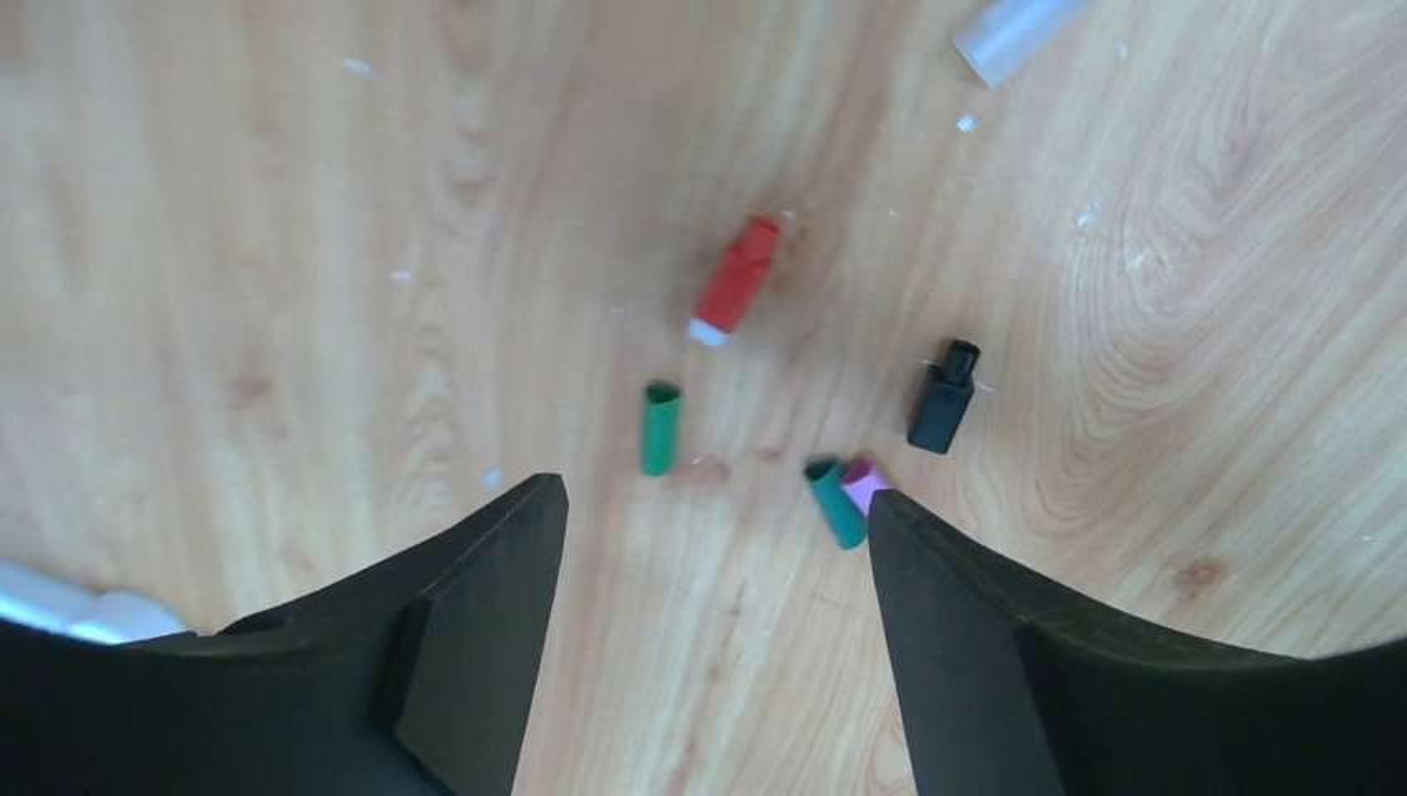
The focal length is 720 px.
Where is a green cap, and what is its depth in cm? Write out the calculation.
Location: (661, 428)
Opposite edges: (655, 477), (664, 381)
Size in the image = √((664 − 655)² + (477 − 381)²) = 96 px
Physical size ≈ 3.3 cm
Depth = focal length × physical size / size in the image = 720 × 3.3 / 96 = 24.8 cm
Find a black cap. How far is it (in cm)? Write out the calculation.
Location: (943, 398)
Opposite edges: (926, 451), (965, 341)
Size in the image = √((965 − 926)² + (451 − 341)²) = 117 px
Physical size ≈ 3.5 cm
Depth = focal length × physical size / size in the image = 720 × 3.5 / 117 = 21.5 cm
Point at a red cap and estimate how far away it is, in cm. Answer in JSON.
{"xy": [735, 279], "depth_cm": 20.3}
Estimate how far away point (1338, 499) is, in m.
0.205
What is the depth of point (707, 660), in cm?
29.9
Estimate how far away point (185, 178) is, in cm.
24.4
